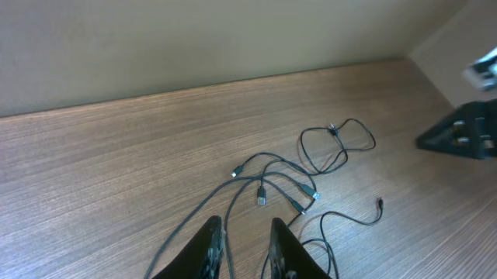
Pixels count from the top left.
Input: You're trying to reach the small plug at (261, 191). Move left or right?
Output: Right.
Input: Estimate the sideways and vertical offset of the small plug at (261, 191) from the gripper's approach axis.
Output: Right 23 mm, down 214 mm.
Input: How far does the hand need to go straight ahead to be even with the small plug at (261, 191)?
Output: About 303 mm.
